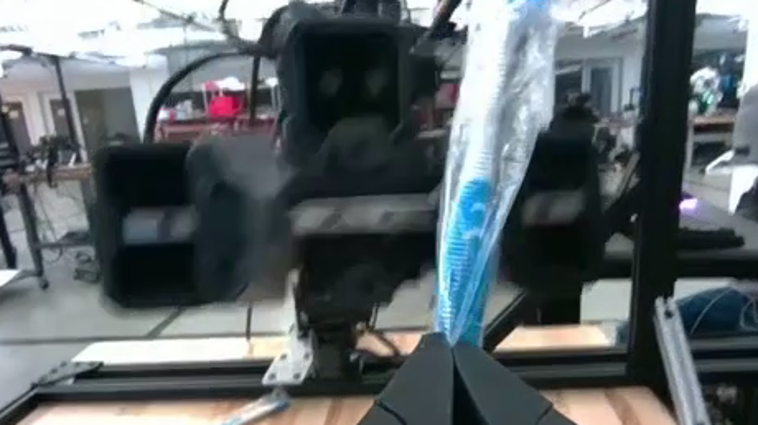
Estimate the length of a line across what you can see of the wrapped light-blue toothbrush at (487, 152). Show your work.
Physical size ≈ 1.8 cm
Edge pixels: (449, 146), (529, 159)
Apparent size = √((529 − 449)² + (159 − 146)²) = 81 px
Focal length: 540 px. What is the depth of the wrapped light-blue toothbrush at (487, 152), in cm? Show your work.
Depth = focal length × physical size ÷ apparent size = 540 × 1.8 ÷ 81 = 12.0 cm
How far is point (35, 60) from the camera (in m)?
4.615
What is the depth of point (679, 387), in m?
0.539
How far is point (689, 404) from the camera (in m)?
0.527
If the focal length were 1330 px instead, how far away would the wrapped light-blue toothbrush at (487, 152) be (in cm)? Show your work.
Depth = focal length × physical size ÷ apparent size = 1330 × 1.8 ÷ 81 = 29.6 cm
